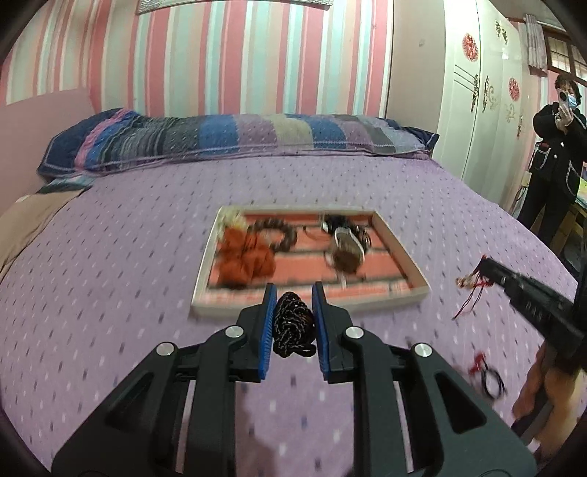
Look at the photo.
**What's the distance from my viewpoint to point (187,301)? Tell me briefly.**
Roughly 28.7cm.

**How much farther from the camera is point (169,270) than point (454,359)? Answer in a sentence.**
Point (169,270) is farther by 11.7cm.

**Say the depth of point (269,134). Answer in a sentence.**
I'd say 90.5cm.

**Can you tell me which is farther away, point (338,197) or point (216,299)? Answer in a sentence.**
The farther one is point (338,197).

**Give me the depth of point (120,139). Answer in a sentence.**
I'd estimate 78.3cm.

